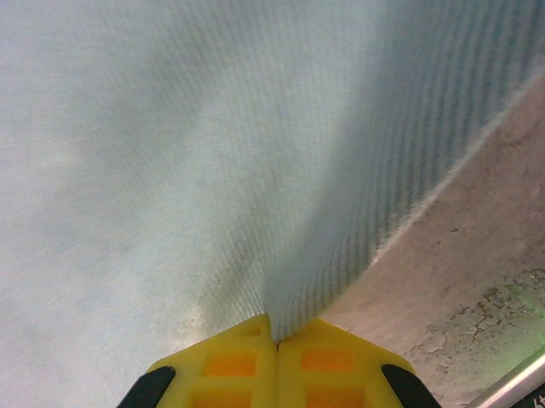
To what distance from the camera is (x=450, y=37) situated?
60 millimetres

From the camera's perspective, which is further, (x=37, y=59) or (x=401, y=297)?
(x=401, y=297)

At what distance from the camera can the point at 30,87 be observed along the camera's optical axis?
70 mm

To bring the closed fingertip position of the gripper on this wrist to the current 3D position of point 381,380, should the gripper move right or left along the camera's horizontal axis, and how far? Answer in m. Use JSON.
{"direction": "right", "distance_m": 0.018}

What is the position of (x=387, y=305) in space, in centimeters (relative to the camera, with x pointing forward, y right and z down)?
(9.8, 3.4, 3.0)

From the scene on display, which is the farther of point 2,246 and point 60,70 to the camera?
point 2,246

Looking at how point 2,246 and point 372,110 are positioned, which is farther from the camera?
point 2,246

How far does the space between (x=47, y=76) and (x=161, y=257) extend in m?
0.05

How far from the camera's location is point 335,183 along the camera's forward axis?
79mm

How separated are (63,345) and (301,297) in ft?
0.30

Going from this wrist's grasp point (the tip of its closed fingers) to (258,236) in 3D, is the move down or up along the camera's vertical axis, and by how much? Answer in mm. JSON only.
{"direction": "up", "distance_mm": 27}

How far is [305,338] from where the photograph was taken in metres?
0.07

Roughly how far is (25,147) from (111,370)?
8.9 cm

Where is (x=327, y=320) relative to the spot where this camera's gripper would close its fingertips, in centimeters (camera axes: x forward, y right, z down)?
(1.0, 1.6, 0.1)

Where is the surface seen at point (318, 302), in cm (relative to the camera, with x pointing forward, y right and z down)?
(8.3, 1.1, 2.4)

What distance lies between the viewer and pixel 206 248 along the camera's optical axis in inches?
3.58

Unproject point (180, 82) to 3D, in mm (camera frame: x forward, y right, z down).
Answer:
(72, -20, -27)

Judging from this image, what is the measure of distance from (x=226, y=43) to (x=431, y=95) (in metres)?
0.04

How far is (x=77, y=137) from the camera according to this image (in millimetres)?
78

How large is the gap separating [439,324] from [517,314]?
22 mm

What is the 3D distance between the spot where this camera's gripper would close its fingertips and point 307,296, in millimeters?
18

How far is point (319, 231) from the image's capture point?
83 mm

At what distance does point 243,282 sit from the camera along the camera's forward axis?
0.10 meters

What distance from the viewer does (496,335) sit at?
10.4 centimetres
